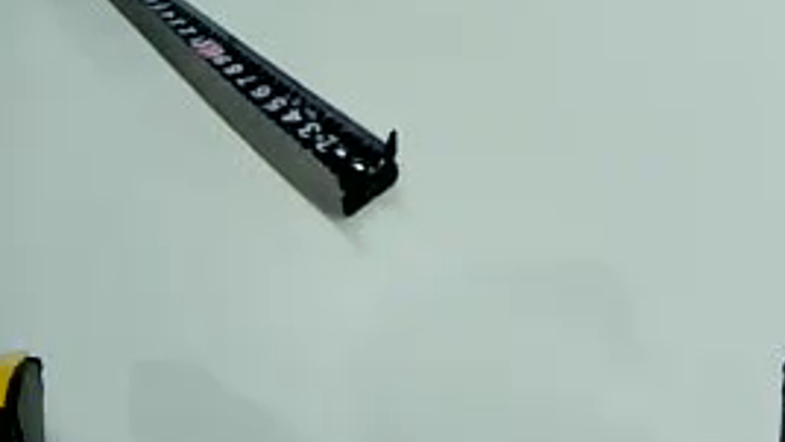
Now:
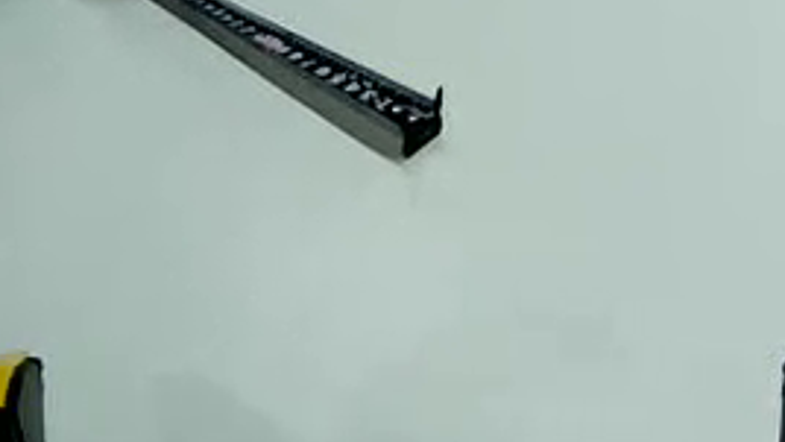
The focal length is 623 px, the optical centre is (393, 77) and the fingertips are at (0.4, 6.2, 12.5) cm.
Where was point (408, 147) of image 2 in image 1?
[351, 195]
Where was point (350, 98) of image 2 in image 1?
[285, 131]
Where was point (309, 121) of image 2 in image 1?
[240, 149]
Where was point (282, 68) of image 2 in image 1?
[217, 83]
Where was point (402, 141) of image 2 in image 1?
[342, 192]
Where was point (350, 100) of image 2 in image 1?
[284, 134]
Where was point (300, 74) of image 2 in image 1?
[233, 93]
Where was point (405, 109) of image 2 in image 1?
[351, 153]
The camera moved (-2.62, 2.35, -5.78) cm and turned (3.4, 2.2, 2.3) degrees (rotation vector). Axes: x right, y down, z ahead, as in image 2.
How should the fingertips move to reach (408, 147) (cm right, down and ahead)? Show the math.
Same point in image 1: (351, 195)
Lens distortion: small
Without the rotation = (351, 195) rotated by (-3.4, -2.2, -2.3) degrees = (332, 236)
Disparity in y = 236 - 147 = 89 px
Pixels from centre = 236 - 77 = 159 px
Depth = (focal length × move down - pixels from centre × move ahead) / disparity = (623 × 2.35 - 159 × (-5.78)) / 89 = (1464.05 - (-919.02)) / 89 = 2383.07 / 89 = 26.8 cm
Right of the camera = (x - centre x) × depth / focal length = (408 - 393) × 26.8 / 623 = 0.6 cm
Down from the camera = (y - centre y) × depth / focal length = (147 - 77) × 26.8 / 623 = 3.0 cm
Offset = (right, down, depth) - fingertips = (0.6, 3.0, 26.8) - (0.4, 6.2, 12.5) = (0.2, -3.2, 14.3) cm
Is that point where the fingertips would close? no
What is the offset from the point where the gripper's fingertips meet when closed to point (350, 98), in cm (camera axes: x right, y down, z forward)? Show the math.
Same point in image 1: (285, 131)
Lens distortion: small
Without the rotation = (285, 131) rotated by (-3.4, -2.2, -2.3) degrees = (262, 174)
Disparity in x = 262 - 350 = -88 px
Pixels from centre = 262 - 393 = -131 px
Depth = (focal length × move right - pixels from centre × move ahead) / disparity = (623 × (-2.62) - (-131) × (-5.78)) / (-88) = (-1632.26 - 757.18) / (-88) = -2389.44 / (-88) = 27.2 cm
Right of the camera = (x - centre x) × depth / focal length = (350 - 393) × 27.2 / 623 = -1.9 cm
Down from the camera = (y - centre y) × depth / focal length = (98 - 77) × 27.2 / 623 = 0.9 cm
Offset = (right, down, depth) - fingertips = (-1.9, 0.9, 27.2) - (0.4, 6.2, 12.5) = (-2.3, -5.3, 14.7) cm
Is that point where the fingertips would close? no
